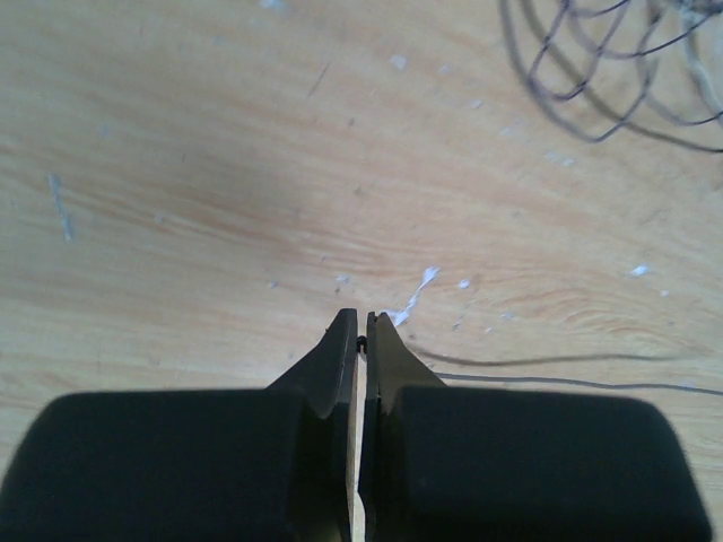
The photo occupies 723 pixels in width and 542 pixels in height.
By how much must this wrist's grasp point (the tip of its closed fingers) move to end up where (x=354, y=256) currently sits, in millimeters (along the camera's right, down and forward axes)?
(2, -26, 74)

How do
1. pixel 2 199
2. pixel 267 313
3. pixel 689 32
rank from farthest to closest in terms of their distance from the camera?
pixel 689 32
pixel 267 313
pixel 2 199

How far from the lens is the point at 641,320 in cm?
32.5

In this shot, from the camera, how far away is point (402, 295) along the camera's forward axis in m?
0.237

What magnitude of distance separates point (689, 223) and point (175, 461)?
1.360 feet

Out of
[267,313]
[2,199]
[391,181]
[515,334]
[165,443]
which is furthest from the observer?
[515,334]

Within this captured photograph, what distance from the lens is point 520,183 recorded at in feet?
0.876

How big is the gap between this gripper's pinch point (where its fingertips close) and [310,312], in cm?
6.9

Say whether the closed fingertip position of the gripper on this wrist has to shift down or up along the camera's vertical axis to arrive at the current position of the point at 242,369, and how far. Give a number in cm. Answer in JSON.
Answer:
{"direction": "down", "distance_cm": 2.7}

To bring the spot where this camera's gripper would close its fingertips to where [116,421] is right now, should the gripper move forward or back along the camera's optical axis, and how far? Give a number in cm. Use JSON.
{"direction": "back", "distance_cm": 11.7}

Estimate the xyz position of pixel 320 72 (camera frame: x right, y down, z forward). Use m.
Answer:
(-0.020, -0.095, 0.210)

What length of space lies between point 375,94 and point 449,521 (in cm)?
22.2

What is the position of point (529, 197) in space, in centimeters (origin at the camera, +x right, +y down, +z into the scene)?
(10.3, -4.6, 27.1)

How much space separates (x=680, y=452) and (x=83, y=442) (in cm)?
4.3

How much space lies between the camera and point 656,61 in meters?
0.312

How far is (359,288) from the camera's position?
0.226 m

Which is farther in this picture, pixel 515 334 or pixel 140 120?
pixel 515 334

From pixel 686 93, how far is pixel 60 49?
15.61 inches

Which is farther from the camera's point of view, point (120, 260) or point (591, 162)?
point (591, 162)

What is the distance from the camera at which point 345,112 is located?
0.217 m

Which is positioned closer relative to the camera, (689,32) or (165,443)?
(165,443)

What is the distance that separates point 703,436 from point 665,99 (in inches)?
10.98

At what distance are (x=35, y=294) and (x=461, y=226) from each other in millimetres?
203

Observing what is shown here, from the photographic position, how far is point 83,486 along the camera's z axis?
30 mm

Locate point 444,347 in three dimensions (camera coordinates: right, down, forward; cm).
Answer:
(4.7, 4.3, 25.2)

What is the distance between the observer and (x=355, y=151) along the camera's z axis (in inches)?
8.67

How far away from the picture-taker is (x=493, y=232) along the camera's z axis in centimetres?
26.1
